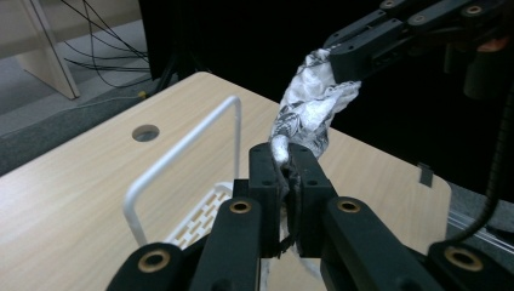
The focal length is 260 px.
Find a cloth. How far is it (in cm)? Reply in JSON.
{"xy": [314, 98], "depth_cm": 15.3}
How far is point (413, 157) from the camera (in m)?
1.085
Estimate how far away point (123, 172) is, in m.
0.422
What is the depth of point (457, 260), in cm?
5.3
